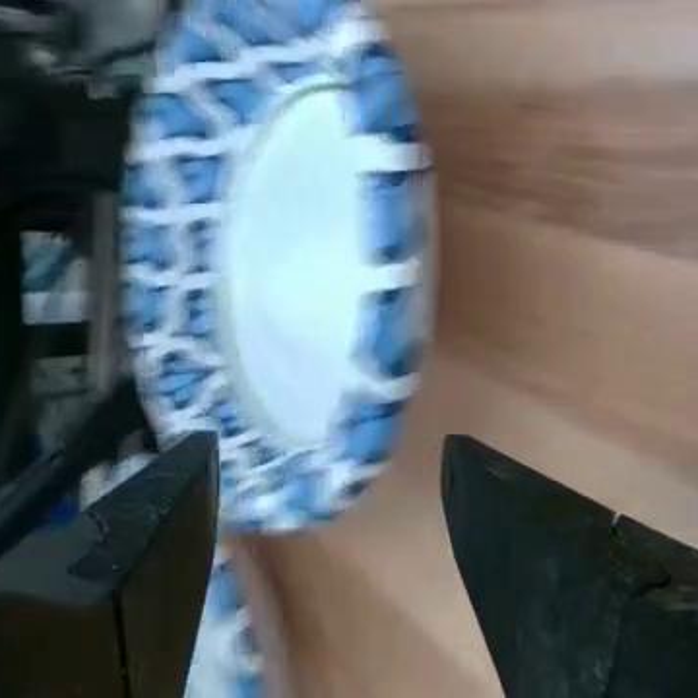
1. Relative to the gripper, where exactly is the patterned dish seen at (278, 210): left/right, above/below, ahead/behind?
left: 1.0 cm, then up: 2.6 cm, then forward: 12.0 cm
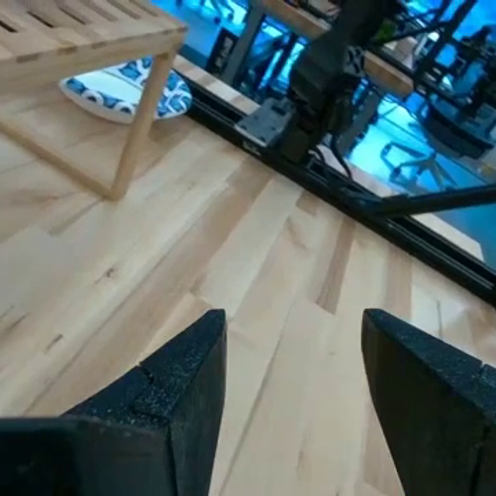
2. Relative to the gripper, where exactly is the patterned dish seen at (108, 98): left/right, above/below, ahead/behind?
left: 16.7 cm, then up: 4.8 cm, then forward: 40.1 cm
